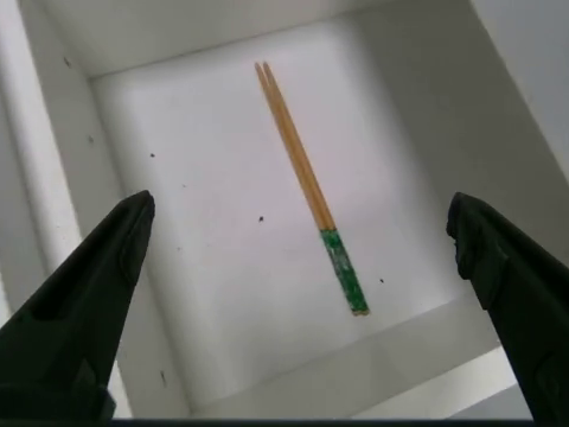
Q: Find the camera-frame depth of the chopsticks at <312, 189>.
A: 33.7 cm
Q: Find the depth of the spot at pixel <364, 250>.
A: 33.0 cm
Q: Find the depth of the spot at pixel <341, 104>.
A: 36.1 cm
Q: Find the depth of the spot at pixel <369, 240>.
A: 33.3 cm
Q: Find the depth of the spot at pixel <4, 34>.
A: 17.8 cm
